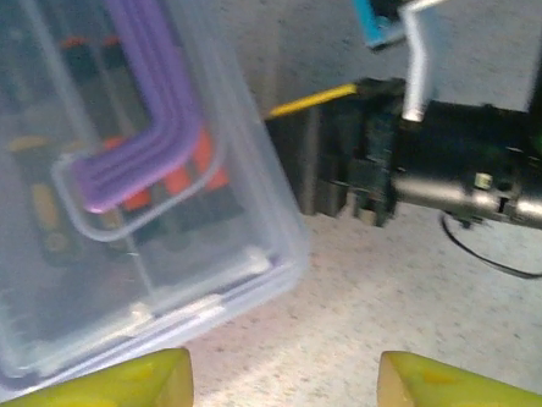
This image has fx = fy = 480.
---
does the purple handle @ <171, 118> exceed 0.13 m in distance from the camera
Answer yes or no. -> yes
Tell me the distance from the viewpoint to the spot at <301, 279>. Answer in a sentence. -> The depth is 0.328 m.
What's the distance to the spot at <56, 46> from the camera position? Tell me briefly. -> Maybe 0.205 m.
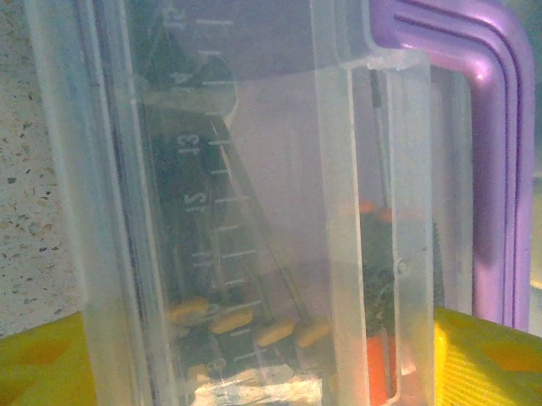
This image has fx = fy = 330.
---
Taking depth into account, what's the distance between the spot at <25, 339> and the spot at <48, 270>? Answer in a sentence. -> It's about 0.095 m.
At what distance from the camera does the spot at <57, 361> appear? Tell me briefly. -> Close to 0.062 m.
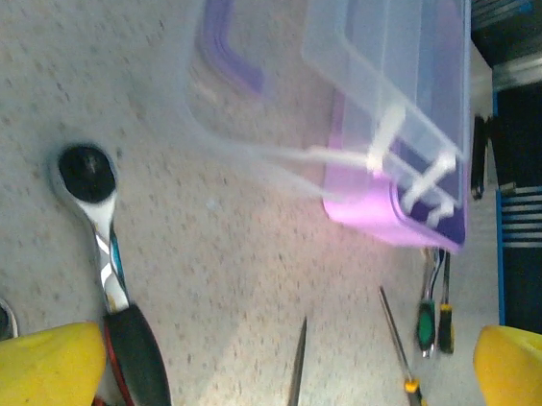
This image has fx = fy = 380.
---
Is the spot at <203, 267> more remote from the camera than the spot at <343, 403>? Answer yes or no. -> no
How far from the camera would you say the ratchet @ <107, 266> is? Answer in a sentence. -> It's roughly 0.184 m from the lens.
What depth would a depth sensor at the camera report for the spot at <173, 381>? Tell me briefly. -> 0.213 m from the camera.
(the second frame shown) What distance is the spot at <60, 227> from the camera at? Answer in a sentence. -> The camera is 0.153 m from the spot at <60, 227>.
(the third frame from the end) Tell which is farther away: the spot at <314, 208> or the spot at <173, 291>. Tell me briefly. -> The spot at <314, 208>.
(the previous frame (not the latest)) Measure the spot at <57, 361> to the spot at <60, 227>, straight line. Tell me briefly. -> ~0.109 m
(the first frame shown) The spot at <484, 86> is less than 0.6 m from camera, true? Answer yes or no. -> yes
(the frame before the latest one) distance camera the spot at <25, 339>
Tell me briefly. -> About 0.071 m from the camera.
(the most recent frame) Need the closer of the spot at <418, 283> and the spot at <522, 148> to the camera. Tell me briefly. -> The spot at <418, 283>, by the look of it.
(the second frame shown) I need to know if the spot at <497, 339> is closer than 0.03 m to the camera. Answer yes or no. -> no
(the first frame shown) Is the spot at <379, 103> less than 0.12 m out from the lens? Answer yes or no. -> no
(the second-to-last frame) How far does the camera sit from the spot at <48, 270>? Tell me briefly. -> Depth: 0.151 m.
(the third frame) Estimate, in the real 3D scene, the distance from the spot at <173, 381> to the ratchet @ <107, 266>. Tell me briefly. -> Around 0.080 m, point to point.
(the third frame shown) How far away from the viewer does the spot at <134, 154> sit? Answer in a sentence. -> The spot at <134, 154> sits about 0.209 m away.
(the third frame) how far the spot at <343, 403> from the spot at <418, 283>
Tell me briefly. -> Estimated: 0.183 m.
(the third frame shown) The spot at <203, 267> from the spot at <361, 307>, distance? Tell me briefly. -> 0.184 m
